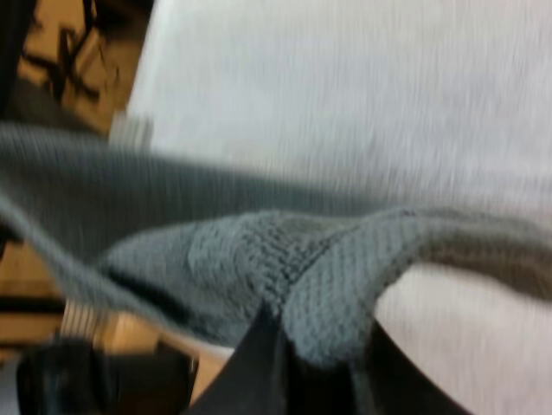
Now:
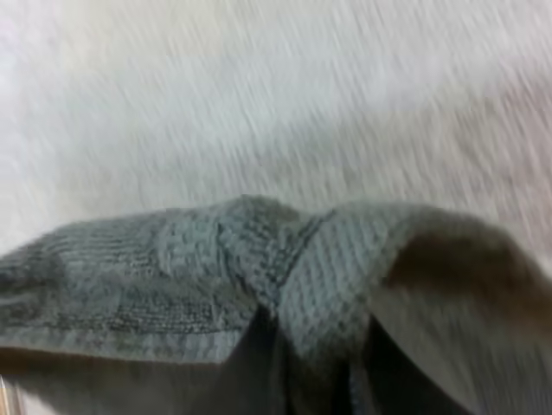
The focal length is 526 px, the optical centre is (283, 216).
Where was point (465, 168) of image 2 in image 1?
out of view
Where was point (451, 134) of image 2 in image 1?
out of view
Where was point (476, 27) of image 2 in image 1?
out of view
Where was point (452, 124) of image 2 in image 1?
out of view
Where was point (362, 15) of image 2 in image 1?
out of view
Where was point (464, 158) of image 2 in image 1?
out of view
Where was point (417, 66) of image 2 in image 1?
out of view
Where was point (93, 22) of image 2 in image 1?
out of view
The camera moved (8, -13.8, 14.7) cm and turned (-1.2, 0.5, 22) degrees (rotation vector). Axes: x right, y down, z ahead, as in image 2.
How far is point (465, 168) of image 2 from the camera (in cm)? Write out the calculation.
Match in image 1: out of view, so can't triangulate
Depth by eye ≈ 19.6 cm
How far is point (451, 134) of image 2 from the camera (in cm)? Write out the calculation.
Match in image 1: out of view, so can't triangulate
Depth by eye ≈ 19.9 cm
